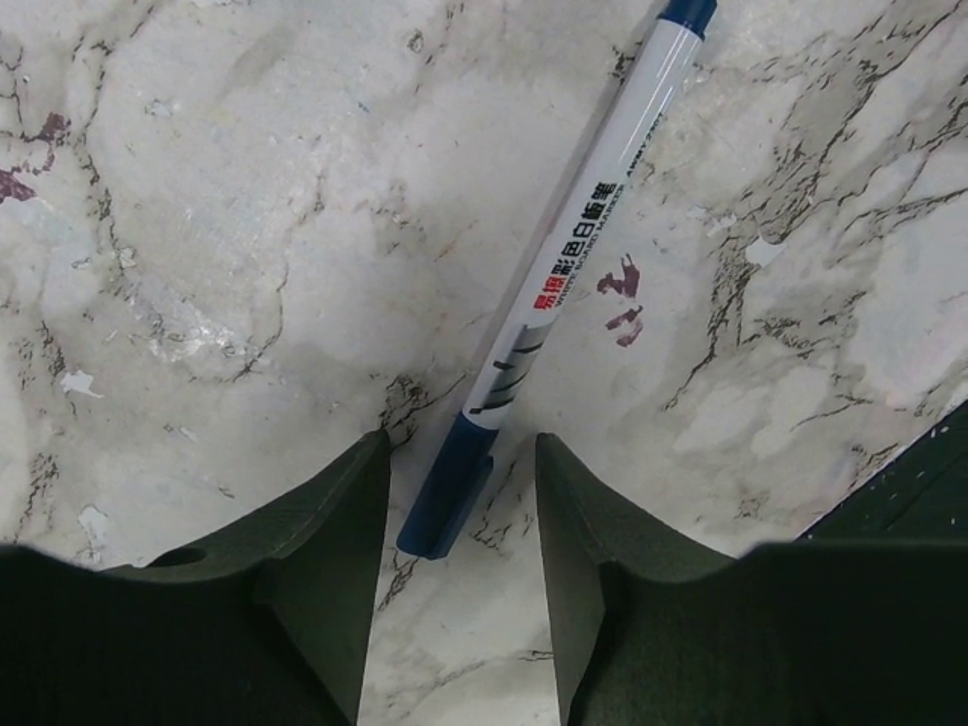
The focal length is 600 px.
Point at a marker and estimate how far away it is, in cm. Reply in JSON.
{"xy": [459, 475], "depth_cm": 14.9}
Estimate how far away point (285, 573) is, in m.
0.07
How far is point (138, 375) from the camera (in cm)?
14.2
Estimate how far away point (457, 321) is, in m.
0.14
